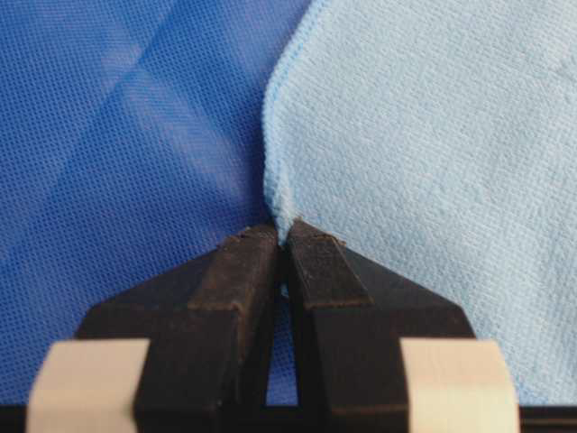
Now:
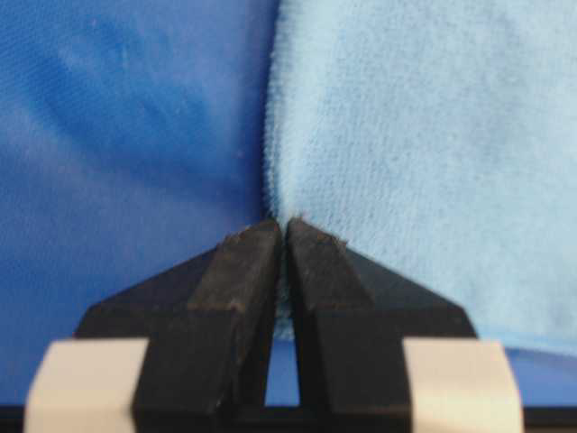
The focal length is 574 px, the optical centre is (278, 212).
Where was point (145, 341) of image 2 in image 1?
on the gripper
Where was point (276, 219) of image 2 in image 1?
moved
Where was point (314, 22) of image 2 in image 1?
out of view
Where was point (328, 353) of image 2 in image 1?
on the gripper
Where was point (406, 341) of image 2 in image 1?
on the gripper
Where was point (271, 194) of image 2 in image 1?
moved
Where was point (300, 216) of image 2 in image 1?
moved
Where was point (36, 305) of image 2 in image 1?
out of view
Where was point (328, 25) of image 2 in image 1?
out of view
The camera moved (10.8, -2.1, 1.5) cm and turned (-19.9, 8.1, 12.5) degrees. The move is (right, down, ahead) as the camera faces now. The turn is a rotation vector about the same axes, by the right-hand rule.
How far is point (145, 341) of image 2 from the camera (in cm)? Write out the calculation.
Same point in image 1: it moves with the camera, so can't triangulate
Depth by eye ≈ 7.8 cm
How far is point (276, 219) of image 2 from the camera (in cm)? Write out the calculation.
Same point in image 1: it moved, so can't triangulate
Depth by eye ≈ 15.1 cm
